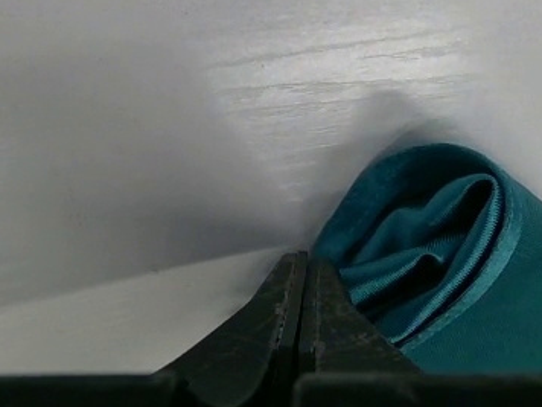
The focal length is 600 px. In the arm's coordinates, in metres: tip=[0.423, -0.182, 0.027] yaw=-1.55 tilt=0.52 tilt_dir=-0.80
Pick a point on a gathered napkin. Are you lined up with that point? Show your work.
Gathered napkin: pixel (468, 272)
Going straight down, the gripper lands at: (292, 240)
Gap right in the image ≈ 0.033 m
Gap up in the image ≈ 0.003 m
Image right, in the arm's axes = (cos(yaw), sin(yaw)) = (cos(-1.55), sin(-1.55)) = (0.021, -1.000)
Image up, in the arm's axes = (-sin(yaw), cos(yaw)) = (1.000, 0.021)
Move = gap right × image right + gap up × image up = 0.033 × (0.021, -1.000) + 0.003 × (1.000, 0.021) = (0.004, -0.033) m
Target = tip + move = (0.423, -0.182) + (0.004, -0.033) = (0.427, -0.215) m
Length of the move = √(0.004² + (-0.033)²) = 0.033 m
Lined up (within 0.02 m)? 0.033 ≥ 0.02, so no
